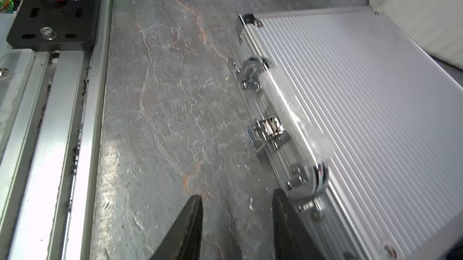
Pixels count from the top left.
Which way must you shift to be aligned with the chrome latch at (x=267, y=132): left or right? -> Right
Is the pointing axis of your fingers within 30 millimetres of the foam-wrapped handle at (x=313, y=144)? (Y/N) -> N
Is the foam-wrapped handle still farther away than 10 millimetres along the line the tool tip is pointing? (Y/N) -> Y
After going 30 millimetres forward, am I still short of the chrome latch at (x=267, y=132)? (Y/N) -> Y
